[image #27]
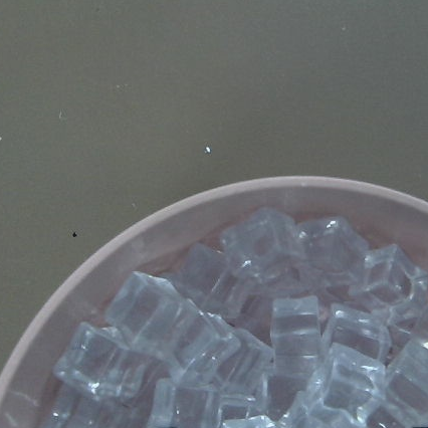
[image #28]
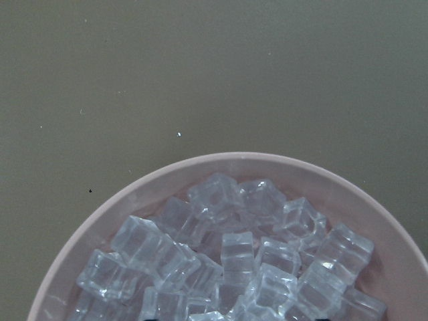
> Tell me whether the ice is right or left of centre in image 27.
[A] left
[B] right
[A] left
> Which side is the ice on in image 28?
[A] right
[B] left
[B] left
